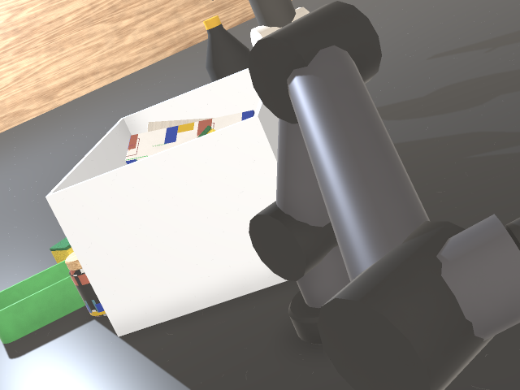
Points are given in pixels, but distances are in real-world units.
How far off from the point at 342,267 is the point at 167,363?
262 mm

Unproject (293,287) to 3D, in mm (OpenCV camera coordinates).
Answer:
(43, 118, 1030)

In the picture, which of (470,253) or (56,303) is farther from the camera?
(56,303)

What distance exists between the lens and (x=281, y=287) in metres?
1.04

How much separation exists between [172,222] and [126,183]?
7.8cm

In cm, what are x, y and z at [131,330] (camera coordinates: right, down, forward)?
(-17.7, 18.6, 110.3)

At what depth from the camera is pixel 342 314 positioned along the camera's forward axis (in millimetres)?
465

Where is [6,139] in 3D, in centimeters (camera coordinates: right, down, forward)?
(-121.3, -26.7, 385.0)

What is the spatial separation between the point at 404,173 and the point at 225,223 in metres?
0.50

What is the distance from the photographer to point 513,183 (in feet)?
3.46

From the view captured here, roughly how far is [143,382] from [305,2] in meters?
3.48

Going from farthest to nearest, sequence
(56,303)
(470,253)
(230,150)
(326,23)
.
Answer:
(56,303) → (230,150) → (326,23) → (470,253)

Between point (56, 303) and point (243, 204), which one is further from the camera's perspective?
point (56, 303)

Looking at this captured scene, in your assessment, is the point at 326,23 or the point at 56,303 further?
the point at 56,303

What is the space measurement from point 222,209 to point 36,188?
147.1 centimetres

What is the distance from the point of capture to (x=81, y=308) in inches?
50.08

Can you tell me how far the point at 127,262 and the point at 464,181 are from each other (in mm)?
478

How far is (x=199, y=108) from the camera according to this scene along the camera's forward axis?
4.572 ft

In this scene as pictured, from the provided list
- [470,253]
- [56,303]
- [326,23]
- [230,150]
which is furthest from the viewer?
[56,303]

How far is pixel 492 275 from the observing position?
17.76 inches

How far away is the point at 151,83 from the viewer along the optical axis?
142.27 inches

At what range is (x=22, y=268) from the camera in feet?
5.33

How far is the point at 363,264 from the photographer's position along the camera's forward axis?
500 millimetres
